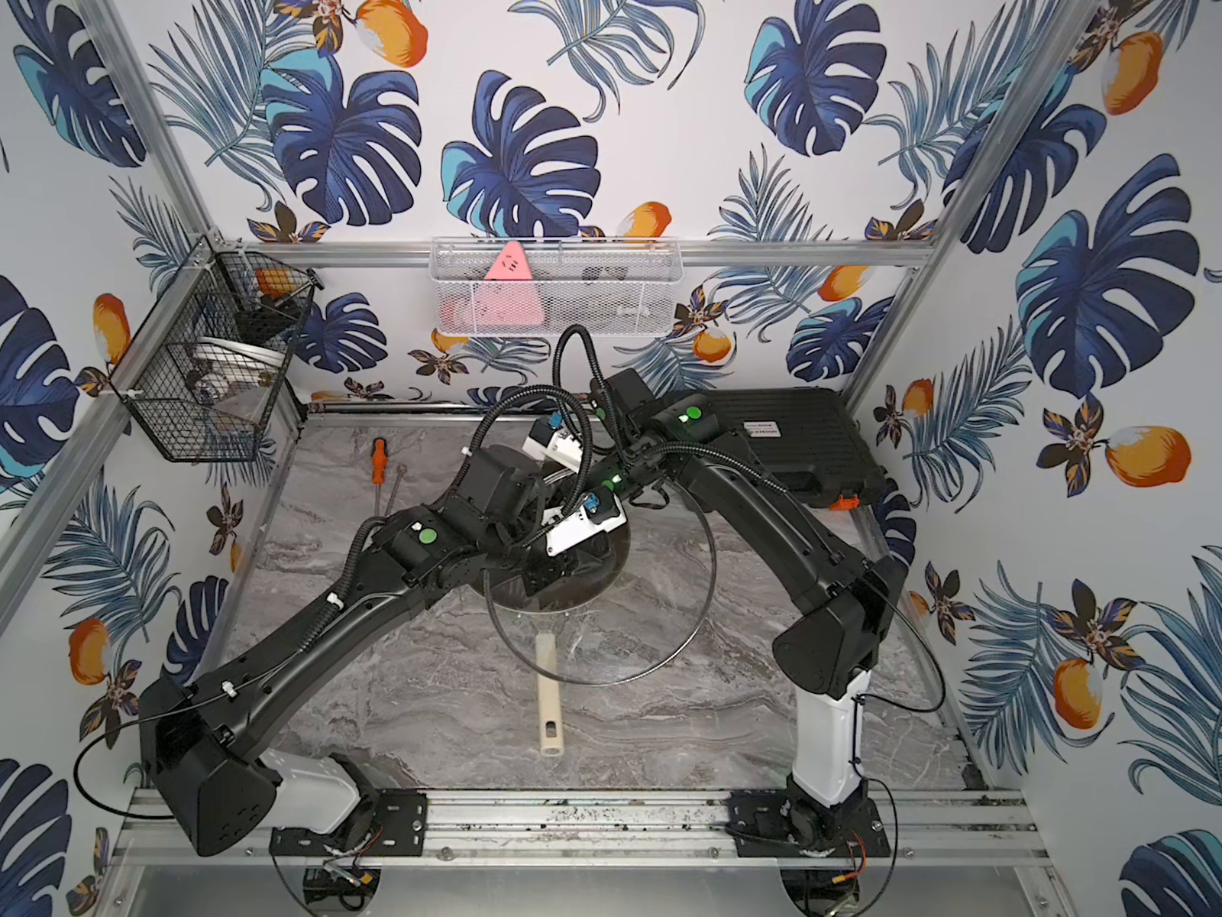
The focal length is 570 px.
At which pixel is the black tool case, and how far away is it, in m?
(814, 433), 1.121 m
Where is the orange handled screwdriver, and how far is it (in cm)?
(379, 458), 115.0 cm
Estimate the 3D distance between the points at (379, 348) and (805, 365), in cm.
86.8
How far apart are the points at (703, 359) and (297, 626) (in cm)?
94.8
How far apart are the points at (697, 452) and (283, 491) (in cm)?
87.4
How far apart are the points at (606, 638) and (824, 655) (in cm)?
46.2
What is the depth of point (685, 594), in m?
0.98
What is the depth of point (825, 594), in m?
0.49
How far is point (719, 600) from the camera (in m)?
0.97
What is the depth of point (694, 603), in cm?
97.1
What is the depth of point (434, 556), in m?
0.50
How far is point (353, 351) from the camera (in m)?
1.15
